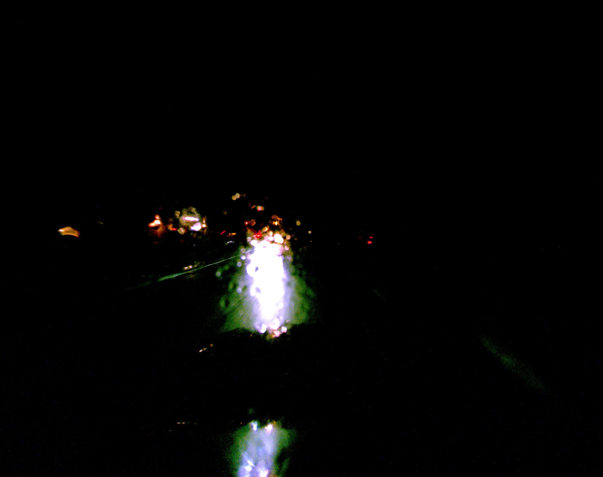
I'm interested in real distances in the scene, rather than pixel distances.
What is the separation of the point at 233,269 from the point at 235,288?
5.10 meters

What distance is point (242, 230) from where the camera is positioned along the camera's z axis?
28.4 meters

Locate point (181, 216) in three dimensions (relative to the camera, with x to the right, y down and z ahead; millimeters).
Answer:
(-17777, -2854, 32344)

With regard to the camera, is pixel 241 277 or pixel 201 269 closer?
pixel 241 277

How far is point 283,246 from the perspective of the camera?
978 inches

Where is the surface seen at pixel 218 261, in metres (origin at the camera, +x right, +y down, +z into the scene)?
(-6.02, 1.66, 15.59)

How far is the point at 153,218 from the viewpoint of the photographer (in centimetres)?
2786

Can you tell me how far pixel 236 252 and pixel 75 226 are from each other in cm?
2308

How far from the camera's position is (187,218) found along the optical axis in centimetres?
3343

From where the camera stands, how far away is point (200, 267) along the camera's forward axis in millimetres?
13066

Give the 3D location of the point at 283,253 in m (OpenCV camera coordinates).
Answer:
(-2.39, 1.75, 24.07)

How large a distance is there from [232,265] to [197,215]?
26.5 m

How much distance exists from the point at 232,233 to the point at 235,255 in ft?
114

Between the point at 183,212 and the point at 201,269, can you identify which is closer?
the point at 201,269

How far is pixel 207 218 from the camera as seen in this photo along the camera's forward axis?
3838 cm

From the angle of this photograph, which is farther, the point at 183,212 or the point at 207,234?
the point at 207,234

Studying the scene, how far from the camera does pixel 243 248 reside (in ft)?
96.6

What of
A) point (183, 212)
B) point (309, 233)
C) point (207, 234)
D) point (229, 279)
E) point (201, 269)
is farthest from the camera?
point (309, 233)

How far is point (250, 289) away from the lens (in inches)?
274

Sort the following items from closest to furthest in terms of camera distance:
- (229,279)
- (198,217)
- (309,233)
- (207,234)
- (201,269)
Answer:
(229,279) → (201,269) → (198,217) → (207,234) → (309,233)

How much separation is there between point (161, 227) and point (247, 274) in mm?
25014

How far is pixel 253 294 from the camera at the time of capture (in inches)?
253

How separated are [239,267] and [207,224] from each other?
94.9 feet
